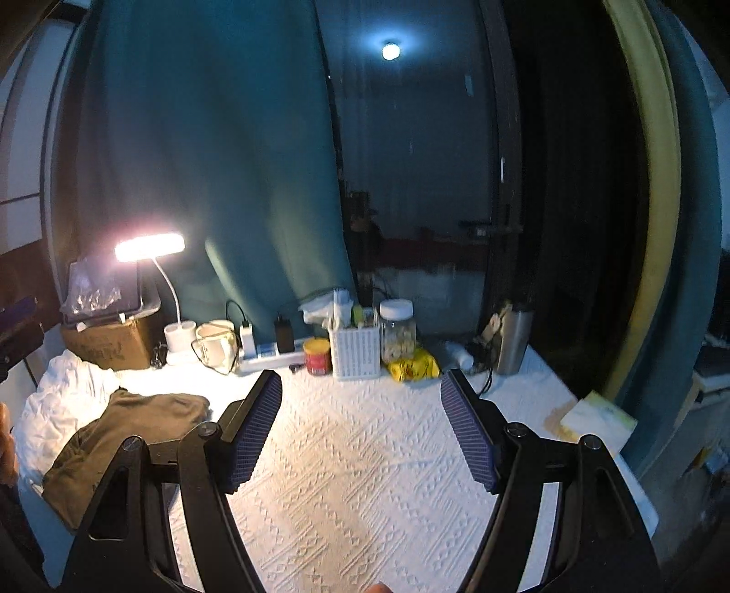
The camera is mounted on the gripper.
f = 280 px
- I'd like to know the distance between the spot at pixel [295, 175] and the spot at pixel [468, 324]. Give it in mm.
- Around 566mm.
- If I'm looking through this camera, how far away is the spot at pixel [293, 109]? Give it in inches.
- Around 14.6in.
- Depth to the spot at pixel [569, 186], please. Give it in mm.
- Around 574mm.
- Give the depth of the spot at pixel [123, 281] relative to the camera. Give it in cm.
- Around 48.5cm.
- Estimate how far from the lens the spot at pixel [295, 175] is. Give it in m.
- Around 0.443m.
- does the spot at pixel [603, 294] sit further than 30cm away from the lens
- Yes.
